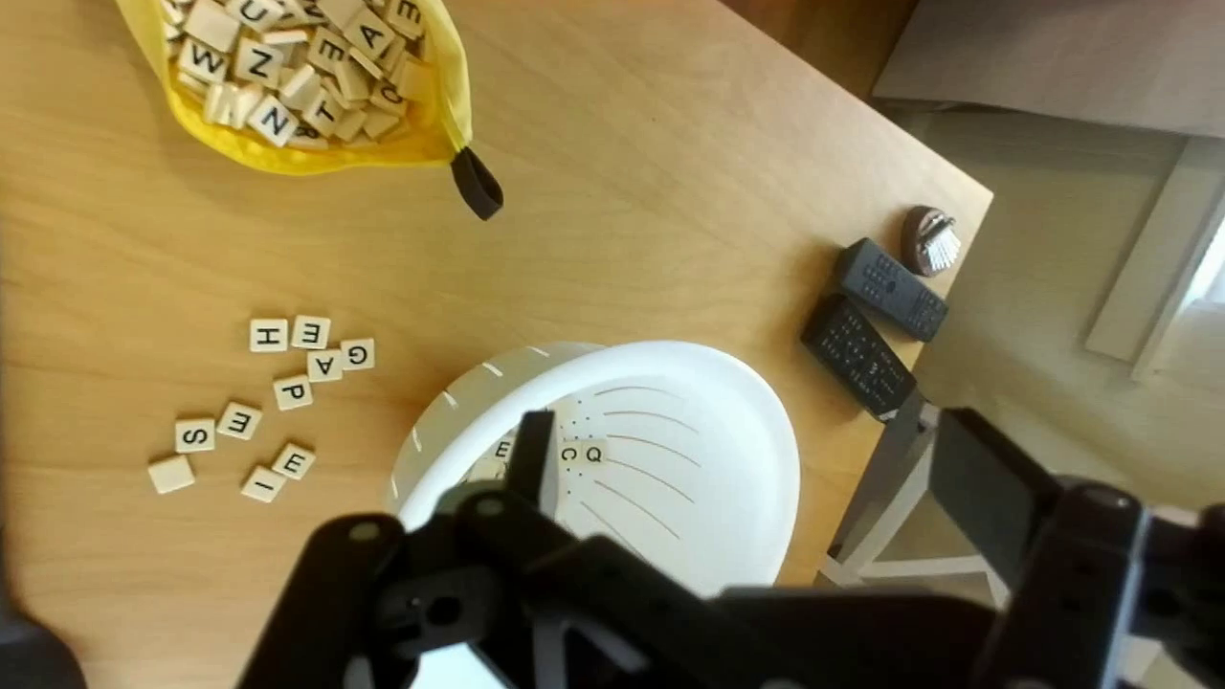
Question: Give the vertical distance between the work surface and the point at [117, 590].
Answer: About 0.0cm

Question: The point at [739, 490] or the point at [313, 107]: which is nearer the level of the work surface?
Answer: The point at [313, 107]

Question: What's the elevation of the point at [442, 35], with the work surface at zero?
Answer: About 5.1cm

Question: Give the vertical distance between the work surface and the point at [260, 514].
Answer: About 0.0cm

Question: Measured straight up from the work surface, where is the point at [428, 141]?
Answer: About 3.8cm

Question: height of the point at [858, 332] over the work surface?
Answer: About 2.7cm

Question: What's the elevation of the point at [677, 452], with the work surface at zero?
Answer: About 7.3cm

